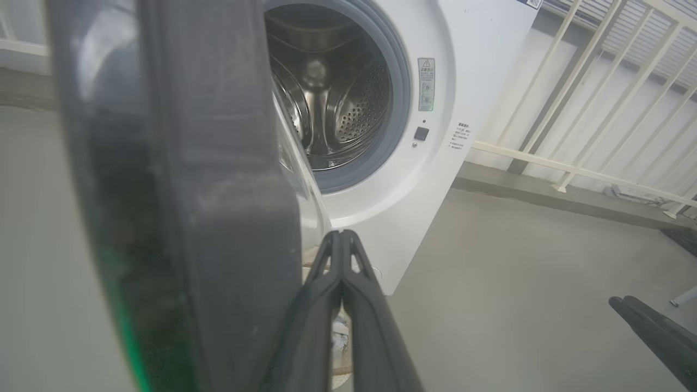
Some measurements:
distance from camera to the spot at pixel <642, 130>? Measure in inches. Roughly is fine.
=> It's about 47 inches away.
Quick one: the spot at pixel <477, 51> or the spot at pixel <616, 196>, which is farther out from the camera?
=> I think the spot at pixel <616, 196>.
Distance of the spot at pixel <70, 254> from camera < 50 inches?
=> yes
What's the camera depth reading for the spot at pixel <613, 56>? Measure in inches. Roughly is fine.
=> Maybe 40 inches.
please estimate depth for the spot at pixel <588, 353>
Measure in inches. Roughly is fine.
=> 28 inches.
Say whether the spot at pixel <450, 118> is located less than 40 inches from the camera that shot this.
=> yes
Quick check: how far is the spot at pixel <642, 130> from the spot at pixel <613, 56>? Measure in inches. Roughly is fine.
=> My estimate is 18 inches.
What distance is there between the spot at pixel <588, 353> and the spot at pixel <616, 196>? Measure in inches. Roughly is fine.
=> Best guess: 46 inches.
